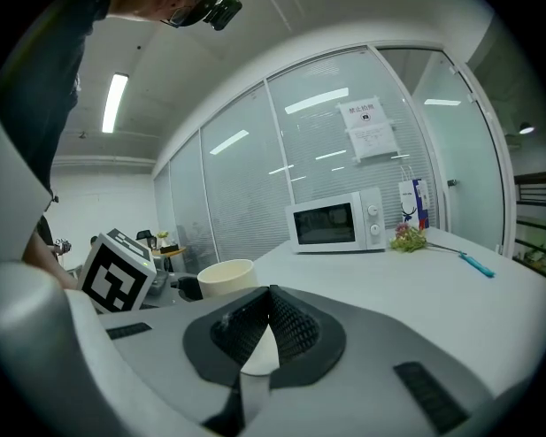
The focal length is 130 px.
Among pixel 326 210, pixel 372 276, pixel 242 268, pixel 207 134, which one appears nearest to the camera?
pixel 242 268

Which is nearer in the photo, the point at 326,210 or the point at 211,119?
the point at 326,210

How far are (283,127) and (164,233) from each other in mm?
2177

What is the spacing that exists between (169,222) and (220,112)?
7.293ft

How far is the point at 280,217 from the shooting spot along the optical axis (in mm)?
1133

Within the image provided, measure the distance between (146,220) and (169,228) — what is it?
992 mm

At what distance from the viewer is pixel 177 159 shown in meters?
1.919

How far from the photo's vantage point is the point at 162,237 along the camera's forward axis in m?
1.722

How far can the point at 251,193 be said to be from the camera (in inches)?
49.20

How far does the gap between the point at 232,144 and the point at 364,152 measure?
1228mm

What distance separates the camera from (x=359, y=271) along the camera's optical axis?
36.7 cm

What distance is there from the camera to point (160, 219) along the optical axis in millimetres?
2577

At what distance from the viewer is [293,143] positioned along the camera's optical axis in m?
1.000

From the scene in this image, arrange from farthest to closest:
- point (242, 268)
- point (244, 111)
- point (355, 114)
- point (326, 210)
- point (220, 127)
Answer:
point (220, 127) > point (244, 111) > point (355, 114) > point (326, 210) > point (242, 268)

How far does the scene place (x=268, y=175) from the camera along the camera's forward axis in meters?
1.143

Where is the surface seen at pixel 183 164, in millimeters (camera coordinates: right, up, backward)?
(-1414, 860, -1819)

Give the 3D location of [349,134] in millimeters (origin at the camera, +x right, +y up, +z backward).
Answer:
(545, 598, -792)

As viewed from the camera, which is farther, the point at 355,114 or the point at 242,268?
the point at 355,114

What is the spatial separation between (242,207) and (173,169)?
6.037 feet

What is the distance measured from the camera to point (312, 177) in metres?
0.968

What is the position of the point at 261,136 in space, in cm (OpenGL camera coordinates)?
(-10.2, 75.5, -112.7)

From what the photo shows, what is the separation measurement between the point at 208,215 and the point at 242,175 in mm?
733

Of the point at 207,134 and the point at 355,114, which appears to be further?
the point at 207,134
